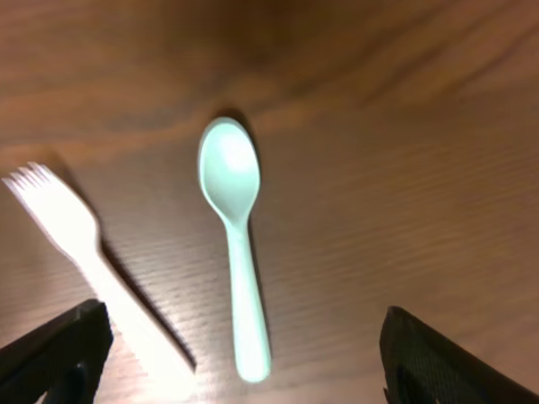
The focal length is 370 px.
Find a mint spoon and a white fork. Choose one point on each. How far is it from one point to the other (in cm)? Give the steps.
Mint spoon: pixel (235, 225), depth: about 20.9 cm
White fork: pixel (76, 242), depth: about 20.5 cm
Offset in the image plane: about 9.0 cm
Depth offset = 20.9 - 20.5 = 0.4 cm
Distance = sqrt(offset in the image plane^2 + depth offset^2) = sqrt(9.0^2 + 0.4^2) = 9.0 cm
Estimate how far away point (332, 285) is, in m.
0.224
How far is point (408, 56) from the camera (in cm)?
20.3
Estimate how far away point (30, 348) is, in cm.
6.6
